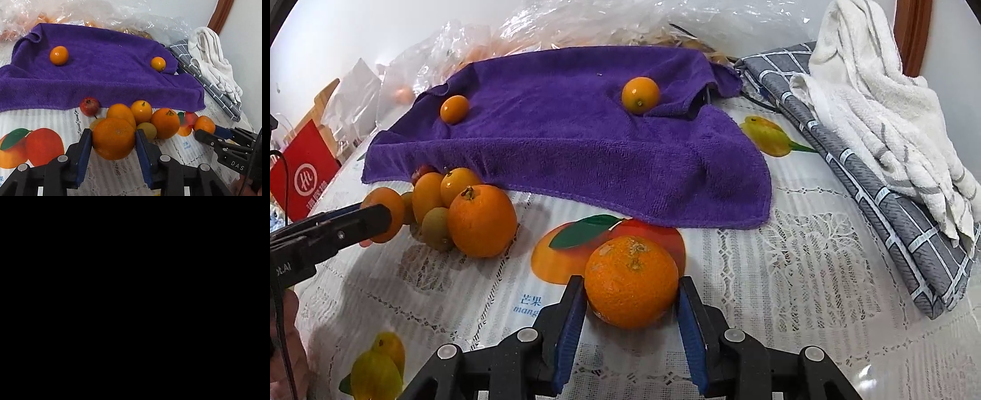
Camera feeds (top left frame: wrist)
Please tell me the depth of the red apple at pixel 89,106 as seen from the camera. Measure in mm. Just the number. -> 157
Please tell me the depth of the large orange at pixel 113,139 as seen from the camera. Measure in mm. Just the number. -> 104
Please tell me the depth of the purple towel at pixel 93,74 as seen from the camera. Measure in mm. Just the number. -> 221
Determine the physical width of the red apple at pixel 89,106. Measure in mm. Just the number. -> 24
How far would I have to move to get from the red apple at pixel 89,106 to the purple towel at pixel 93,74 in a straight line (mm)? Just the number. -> 80
